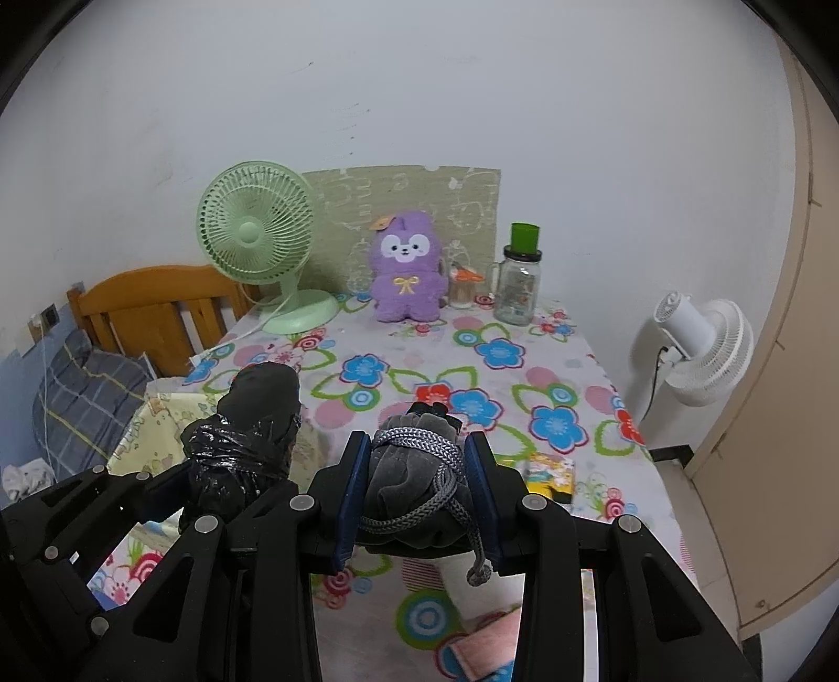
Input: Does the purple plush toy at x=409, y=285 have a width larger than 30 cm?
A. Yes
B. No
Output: B
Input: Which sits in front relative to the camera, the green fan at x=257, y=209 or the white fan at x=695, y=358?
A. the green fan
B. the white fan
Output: A
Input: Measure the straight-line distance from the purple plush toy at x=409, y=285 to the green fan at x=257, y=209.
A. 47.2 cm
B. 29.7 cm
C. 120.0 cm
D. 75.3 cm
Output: B
